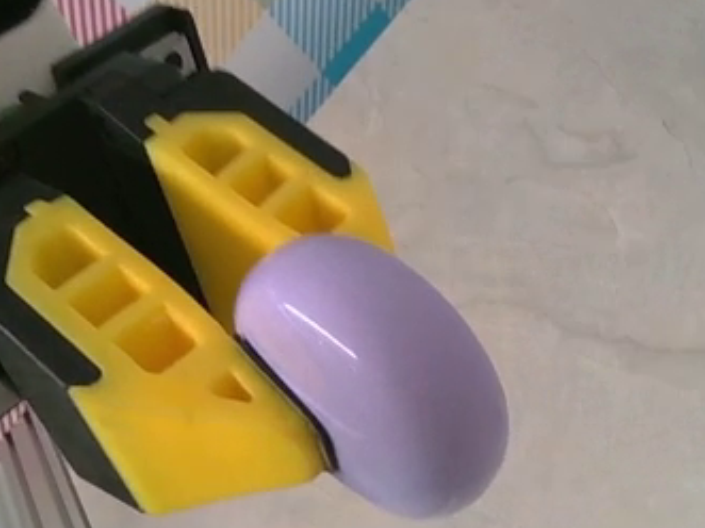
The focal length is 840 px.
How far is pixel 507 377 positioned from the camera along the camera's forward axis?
1.659ft

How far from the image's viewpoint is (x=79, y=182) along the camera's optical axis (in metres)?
0.17

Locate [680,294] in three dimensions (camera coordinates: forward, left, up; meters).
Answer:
(0.470, -0.179, -0.018)

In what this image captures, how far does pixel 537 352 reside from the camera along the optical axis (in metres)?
0.50

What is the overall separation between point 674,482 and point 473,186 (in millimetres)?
265

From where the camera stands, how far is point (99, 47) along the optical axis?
183 mm

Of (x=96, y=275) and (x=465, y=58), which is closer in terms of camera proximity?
(x=96, y=275)

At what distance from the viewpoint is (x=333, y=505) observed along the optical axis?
0.53 metres

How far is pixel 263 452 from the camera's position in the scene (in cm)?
12.8

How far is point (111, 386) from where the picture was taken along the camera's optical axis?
12.7 centimetres

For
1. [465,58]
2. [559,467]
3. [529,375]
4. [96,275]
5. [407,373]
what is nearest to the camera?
[407,373]

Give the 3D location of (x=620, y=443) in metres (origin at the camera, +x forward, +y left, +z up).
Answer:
(0.442, -0.140, -0.095)

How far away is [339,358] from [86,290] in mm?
49

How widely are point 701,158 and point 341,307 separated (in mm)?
450

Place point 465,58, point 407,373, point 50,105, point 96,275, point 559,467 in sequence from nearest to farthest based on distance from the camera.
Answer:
point 407,373 → point 96,275 → point 50,105 → point 559,467 → point 465,58

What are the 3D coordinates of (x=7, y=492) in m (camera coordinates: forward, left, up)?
(0.765, 0.329, -0.218)

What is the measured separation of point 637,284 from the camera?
489mm

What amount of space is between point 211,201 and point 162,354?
31mm

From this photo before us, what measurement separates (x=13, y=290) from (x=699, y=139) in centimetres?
47.2

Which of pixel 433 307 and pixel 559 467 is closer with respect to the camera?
pixel 433 307

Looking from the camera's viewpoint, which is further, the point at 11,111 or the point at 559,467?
the point at 559,467

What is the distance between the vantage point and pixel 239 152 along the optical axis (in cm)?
16.0
